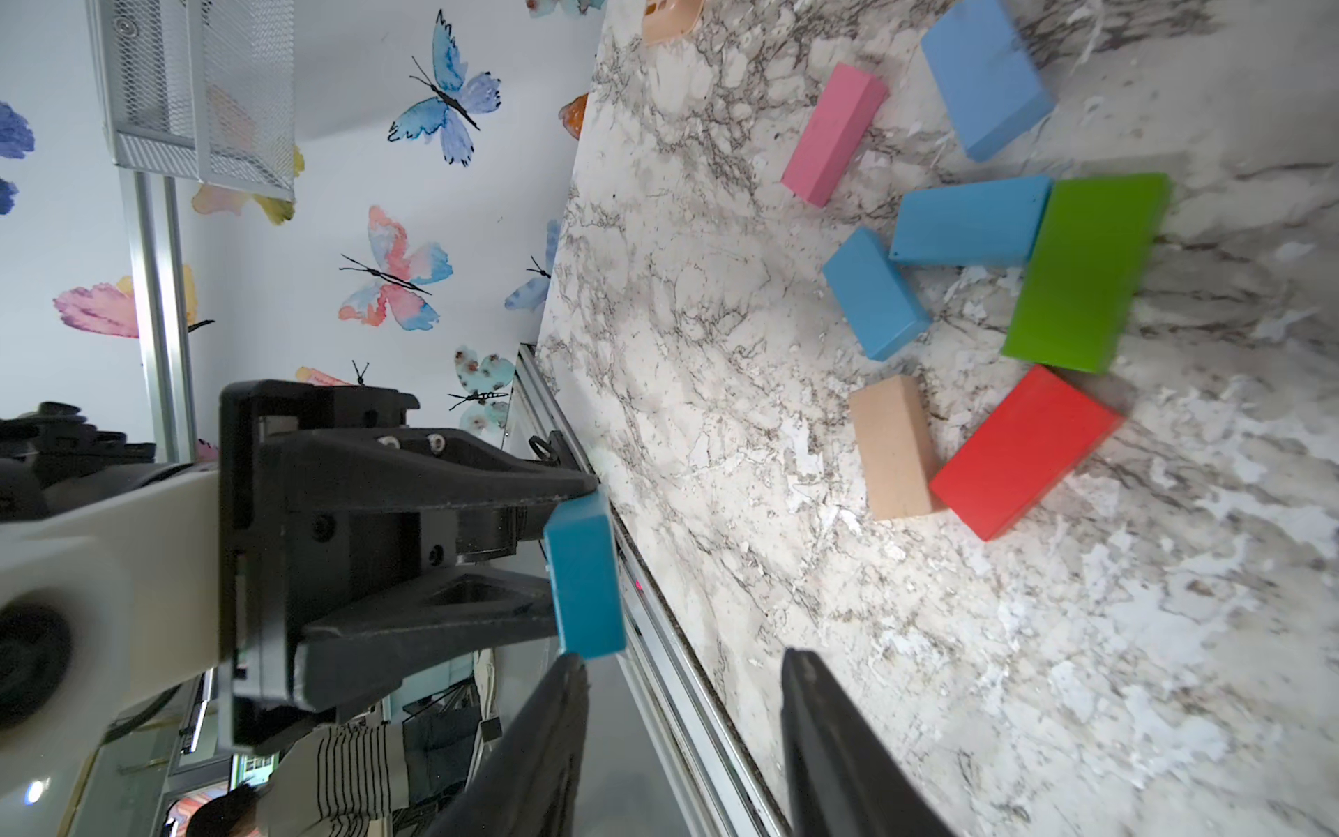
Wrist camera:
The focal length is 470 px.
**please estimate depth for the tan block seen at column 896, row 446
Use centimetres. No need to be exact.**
Looks like 21 centimetres.

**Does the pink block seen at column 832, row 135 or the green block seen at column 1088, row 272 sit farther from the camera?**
My answer is the pink block.

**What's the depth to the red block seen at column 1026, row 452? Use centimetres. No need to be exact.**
About 17 centimetres.

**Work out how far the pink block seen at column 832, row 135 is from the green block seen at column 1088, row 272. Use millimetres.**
Roughly 141 millimetres.

